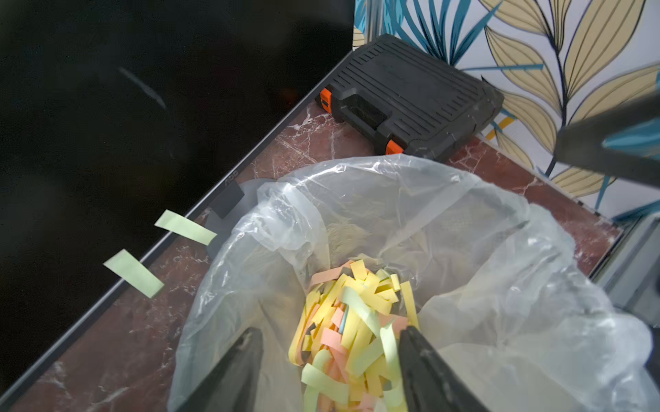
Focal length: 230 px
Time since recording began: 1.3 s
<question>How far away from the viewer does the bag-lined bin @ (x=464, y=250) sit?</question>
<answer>~19.6 centimetres</answer>
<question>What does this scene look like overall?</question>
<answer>A bin lined with a translucent plastic bag holds a pile of yellow, pale green and orange paper strips. It stands on a reddish marbled surface beside a large dark panel, with two pale green strips lying at the panel's edge. Behind it are a black ribbed case with orange latches and a wall with a leaf pattern.</answer>
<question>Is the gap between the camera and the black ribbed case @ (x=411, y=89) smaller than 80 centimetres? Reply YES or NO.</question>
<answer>YES</answer>
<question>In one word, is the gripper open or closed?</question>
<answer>Open</answer>
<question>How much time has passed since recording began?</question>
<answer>1.3 s</answer>
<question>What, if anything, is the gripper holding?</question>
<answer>Nothing clearly held</answer>
